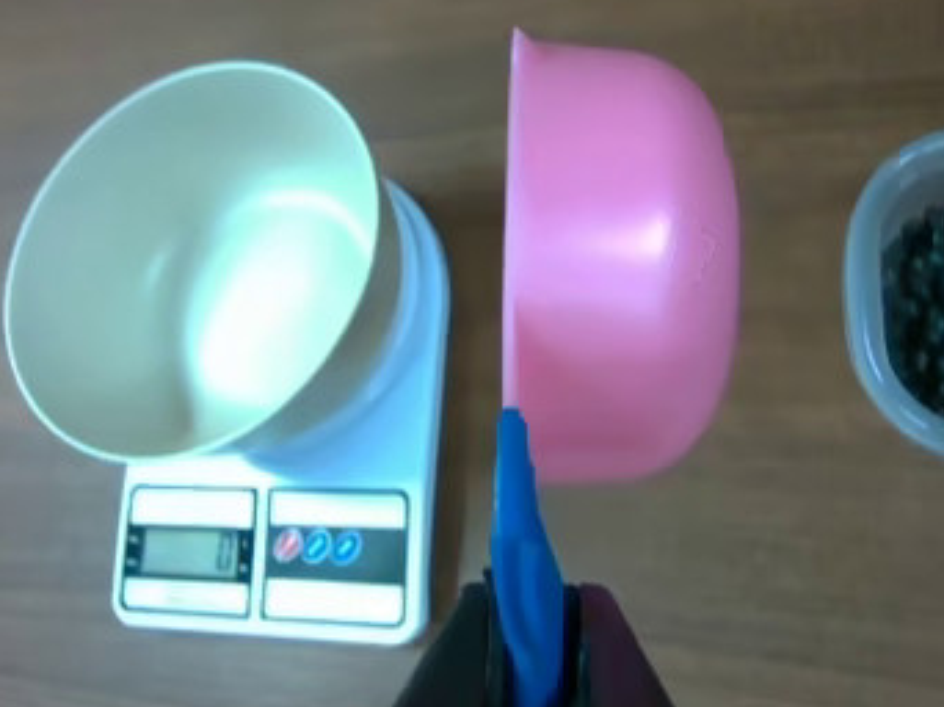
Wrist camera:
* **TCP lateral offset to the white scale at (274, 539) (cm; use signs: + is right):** -11.5
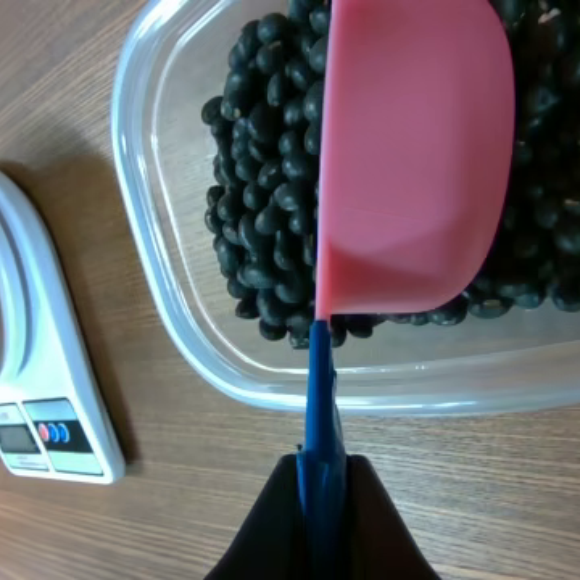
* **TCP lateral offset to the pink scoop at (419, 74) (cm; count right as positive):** 1.8
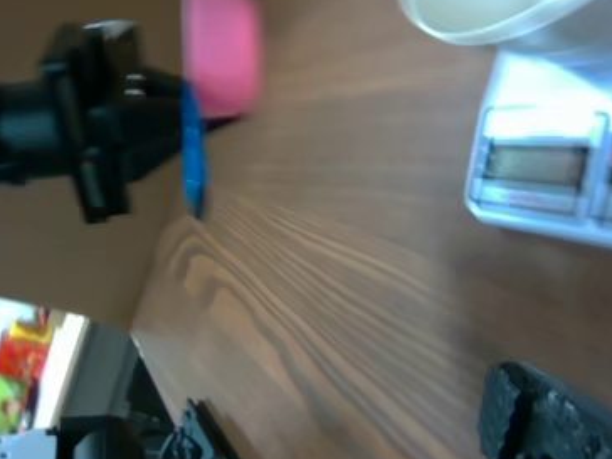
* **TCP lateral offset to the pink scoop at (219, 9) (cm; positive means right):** -0.9
